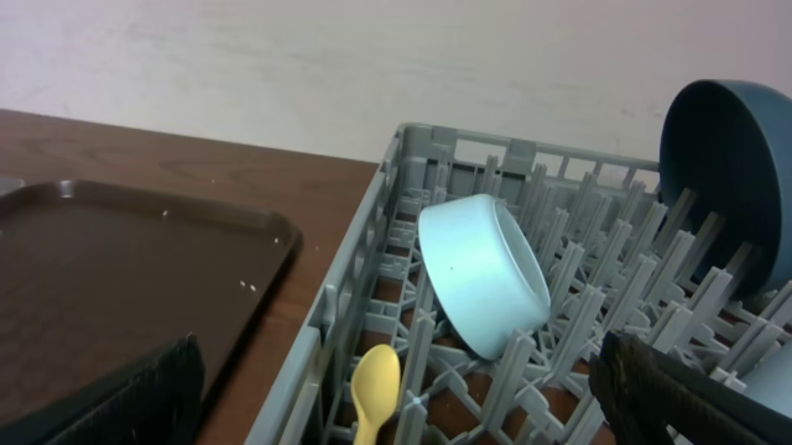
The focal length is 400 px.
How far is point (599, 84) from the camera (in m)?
0.54
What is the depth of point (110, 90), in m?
0.60
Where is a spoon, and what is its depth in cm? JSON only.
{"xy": [375, 389], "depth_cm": 24.5}
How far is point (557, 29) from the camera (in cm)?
51.2
